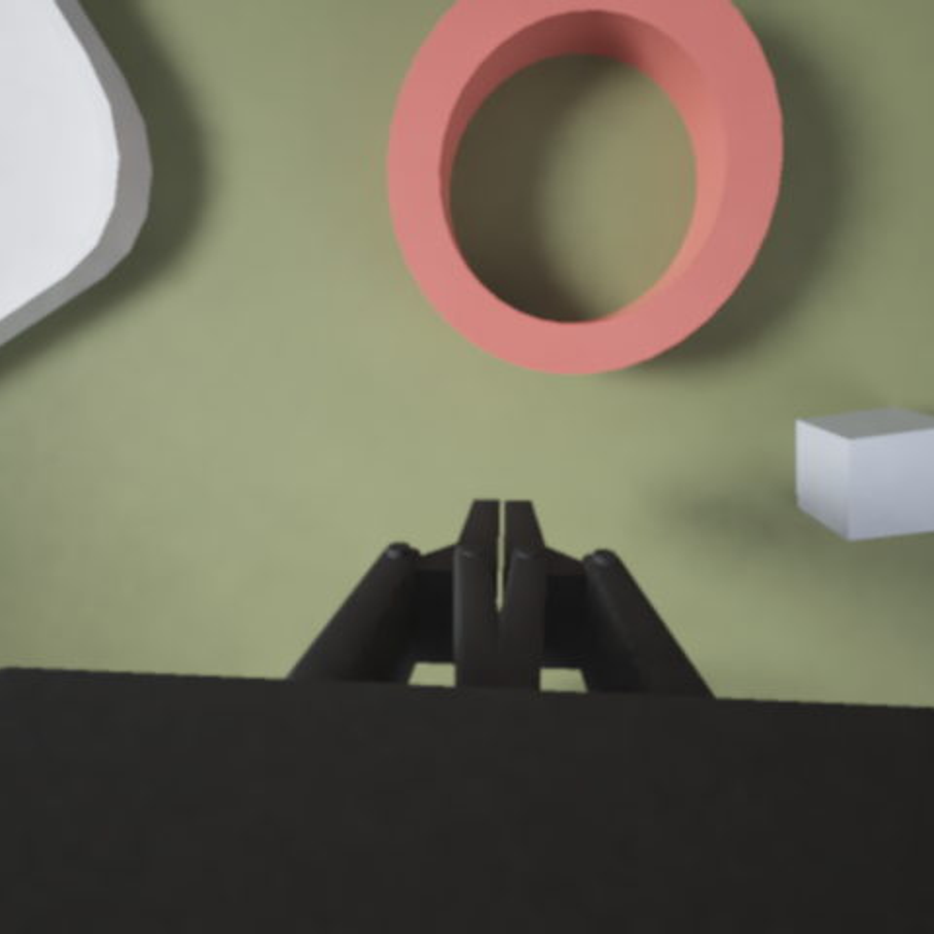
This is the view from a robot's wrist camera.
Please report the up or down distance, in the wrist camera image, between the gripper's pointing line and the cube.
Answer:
1.6cm up
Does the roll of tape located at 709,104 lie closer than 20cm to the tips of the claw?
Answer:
Yep
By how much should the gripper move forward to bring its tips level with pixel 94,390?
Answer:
4.8cm
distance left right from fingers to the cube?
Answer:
10.7cm right
